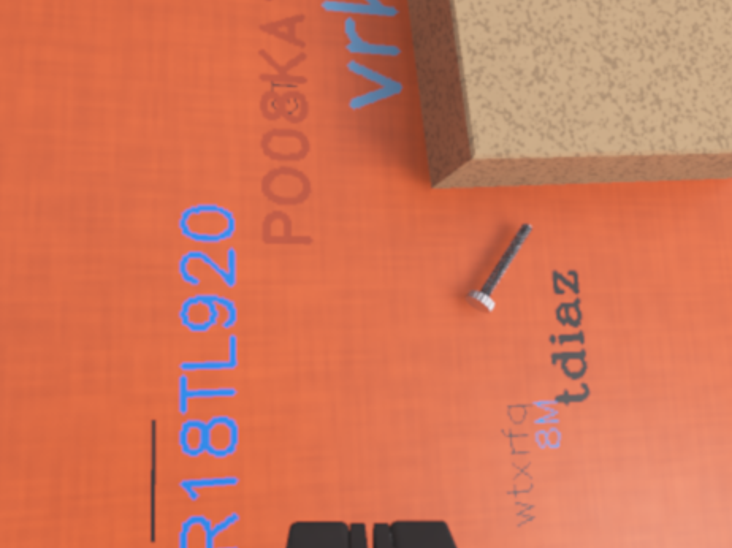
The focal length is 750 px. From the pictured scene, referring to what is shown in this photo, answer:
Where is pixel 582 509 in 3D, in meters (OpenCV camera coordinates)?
(0.054, 0.058, 0.191)

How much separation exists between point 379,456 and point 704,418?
9.1 cm

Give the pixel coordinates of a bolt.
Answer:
(498, 273)

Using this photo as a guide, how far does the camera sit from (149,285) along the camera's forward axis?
17.0 cm

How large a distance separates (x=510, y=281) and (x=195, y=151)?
8.6 centimetres

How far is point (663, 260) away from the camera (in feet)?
0.69

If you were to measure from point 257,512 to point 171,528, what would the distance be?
0.061 feet

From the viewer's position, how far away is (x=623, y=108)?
0.598 feet

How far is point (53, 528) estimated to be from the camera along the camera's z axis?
0.16m

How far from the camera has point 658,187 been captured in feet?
0.70

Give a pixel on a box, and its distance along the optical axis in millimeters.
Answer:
(593, 26), 184 millimeters

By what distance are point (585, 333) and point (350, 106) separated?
3.34 inches

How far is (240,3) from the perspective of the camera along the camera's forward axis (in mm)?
187

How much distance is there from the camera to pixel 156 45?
17.9 centimetres

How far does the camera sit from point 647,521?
0.20 meters

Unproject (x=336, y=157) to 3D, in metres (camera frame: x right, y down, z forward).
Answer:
(-0.007, -0.029, 0.188)
